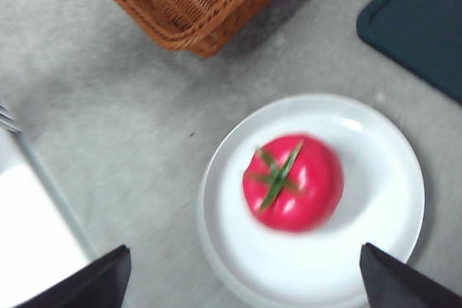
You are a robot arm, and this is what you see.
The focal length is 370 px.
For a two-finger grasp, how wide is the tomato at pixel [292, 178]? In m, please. 0.074
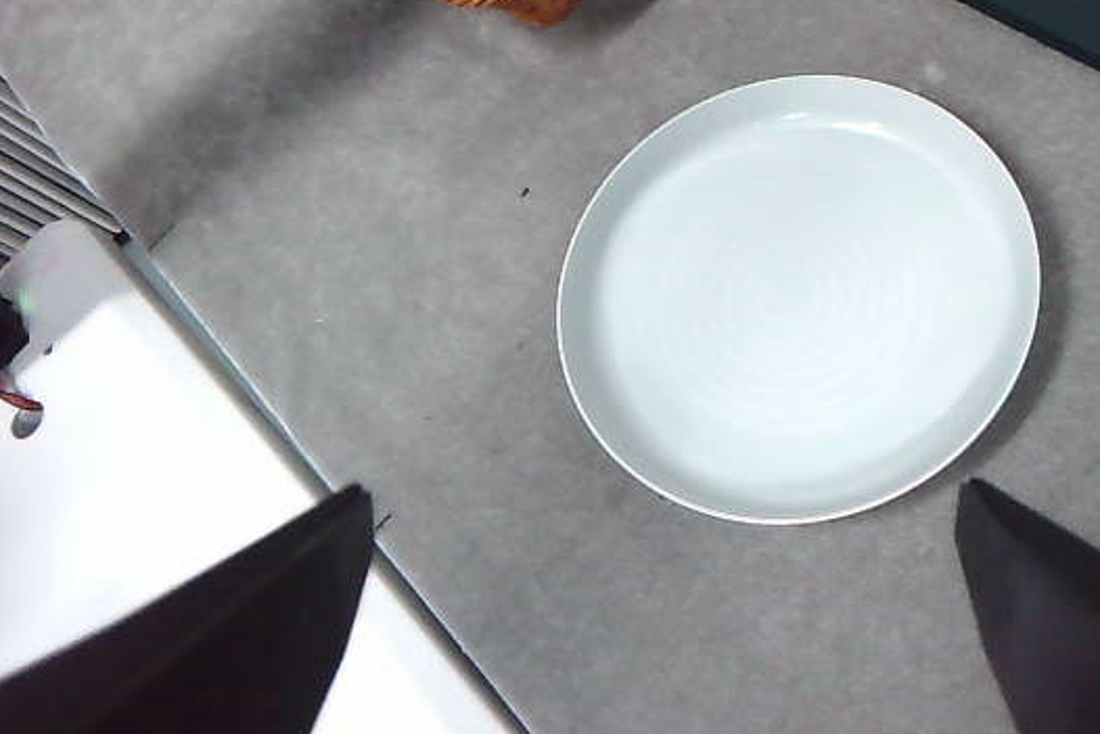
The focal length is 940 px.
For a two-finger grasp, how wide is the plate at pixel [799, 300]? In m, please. 0.184
